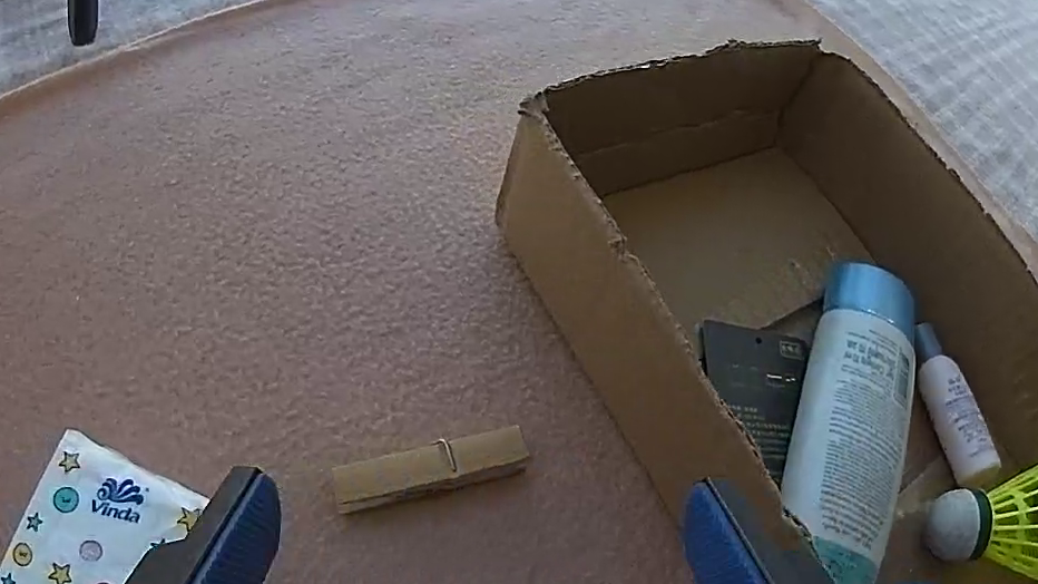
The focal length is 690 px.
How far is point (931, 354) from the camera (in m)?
0.242
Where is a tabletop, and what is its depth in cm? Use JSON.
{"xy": [256, 225], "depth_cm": 24.7}
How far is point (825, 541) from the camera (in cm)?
17.9
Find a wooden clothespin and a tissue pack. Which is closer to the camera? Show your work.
Wooden clothespin: pixel (431, 470), depth ≈ 19.6 cm
Tissue pack: pixel (84, 537), depth ≈ 15.2 cm
Depths: 15.2 < 19.6
Closer to the camera: tissue pack
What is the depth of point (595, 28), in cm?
34.9
